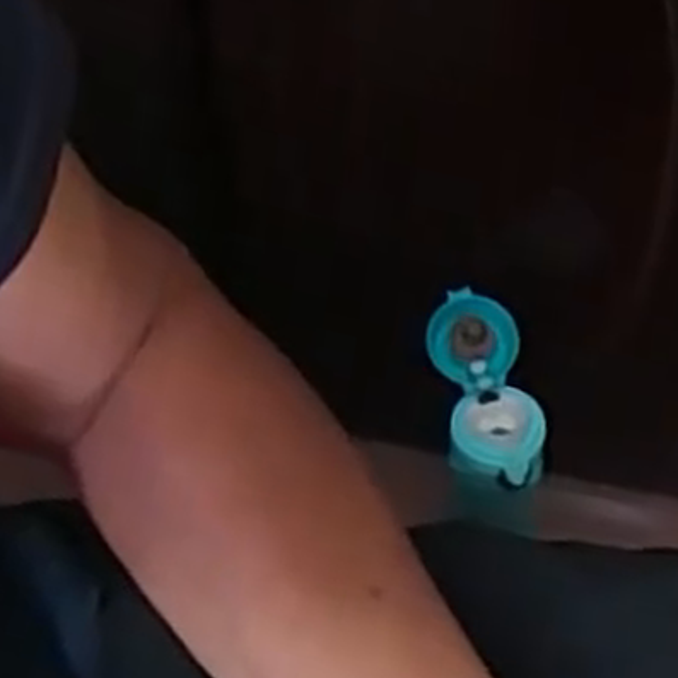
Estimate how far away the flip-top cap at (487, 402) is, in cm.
90.0
